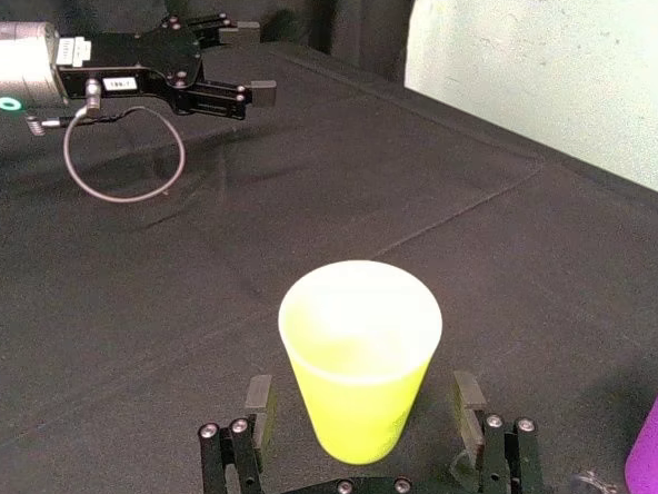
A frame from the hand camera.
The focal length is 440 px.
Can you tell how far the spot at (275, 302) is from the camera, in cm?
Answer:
~29.3 cm.
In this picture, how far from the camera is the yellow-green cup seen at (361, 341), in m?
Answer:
~0.198 m.
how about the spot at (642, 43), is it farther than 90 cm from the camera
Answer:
No.
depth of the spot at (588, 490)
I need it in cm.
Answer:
~19.5 cm.
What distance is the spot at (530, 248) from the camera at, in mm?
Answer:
~326 mm.
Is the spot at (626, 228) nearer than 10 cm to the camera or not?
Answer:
No.
